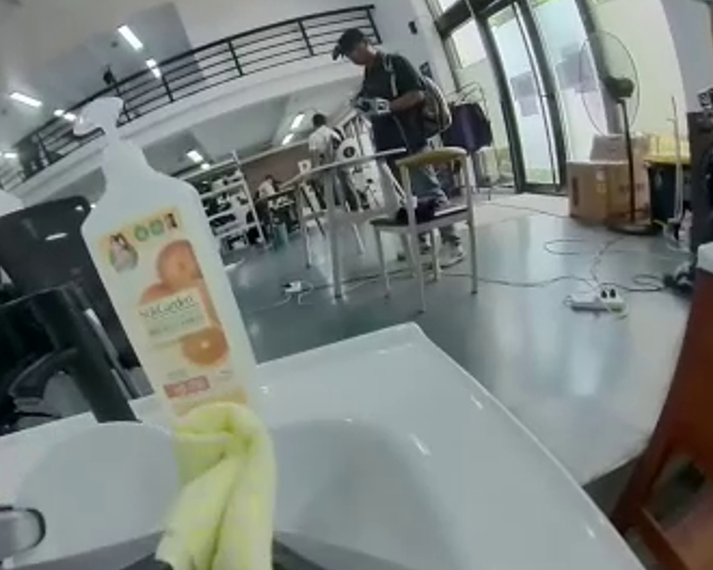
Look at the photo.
camera distance: the point at <48, 327> less than the cloth located at <221, 523>?
Options: No | Yes
Answer: No
If I'm looking through this camera, how far away is the point at <297, 368>?
Options: 0.348 metres | 0.237 metres
Answer: 0.348 metres
Tell me which of the point at <394, 229> and the point at <279, 545> is more distant from the lens.
Options: the point at <279, 545> | the point at <394, 229>
Answer: the point at <394, 229>
Report the depth value at the point at <294, 437>.
Options: 0.144 metres | 0.080 metres | 0.258 metres | 0.464 metres
Answer: 0.258 metres
Depth reading at the point at <409, 225>?
Options: 1.073 metres | 1.534 metres | 0.751 metres
Answer: 1.534 metres
Depth estimate for the point at <35, 543>, please.
Options: 0.019 metres | 0.081 metres | 0.040 metres | 0.009 metres
Answer: 0.081 metres
Estimate the true distance between the cloth located at <221, 523> and the point at <409, 225>.
Options: 2.643 metres | 1.524 metres
Answer: 1.524 metres
